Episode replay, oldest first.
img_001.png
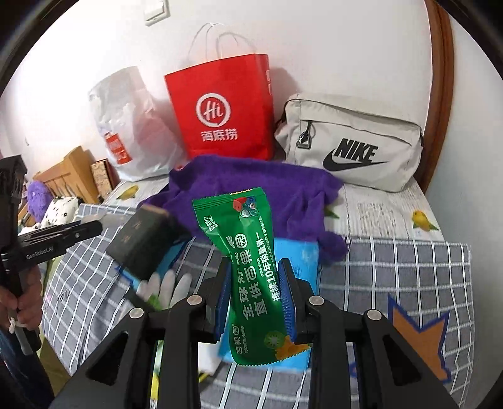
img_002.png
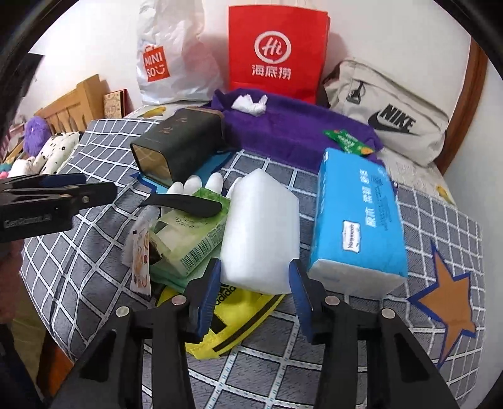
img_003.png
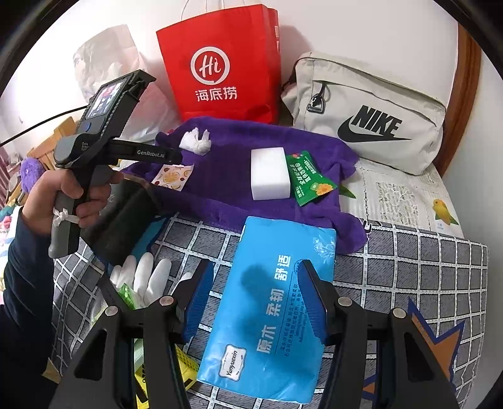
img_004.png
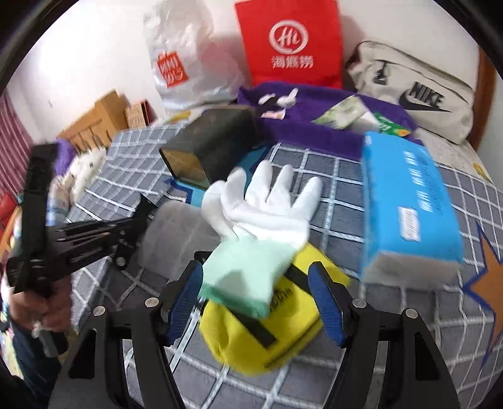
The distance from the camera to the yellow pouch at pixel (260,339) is 0.107m.
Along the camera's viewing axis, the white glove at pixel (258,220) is 0.164m out.
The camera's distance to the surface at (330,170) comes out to 0.227m.
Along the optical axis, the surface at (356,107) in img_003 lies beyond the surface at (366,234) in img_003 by 0.050m.
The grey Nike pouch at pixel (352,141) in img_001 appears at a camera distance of 0.338m.
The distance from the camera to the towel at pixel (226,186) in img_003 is 0.285m.
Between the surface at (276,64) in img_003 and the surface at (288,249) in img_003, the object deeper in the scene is the surface at (276,64) in img_003.
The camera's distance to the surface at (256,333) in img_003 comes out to 0.118m.
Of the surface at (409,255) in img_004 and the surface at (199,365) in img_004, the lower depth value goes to the surface at (409,255) in img_004.
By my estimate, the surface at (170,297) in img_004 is 0.076m from the camera.
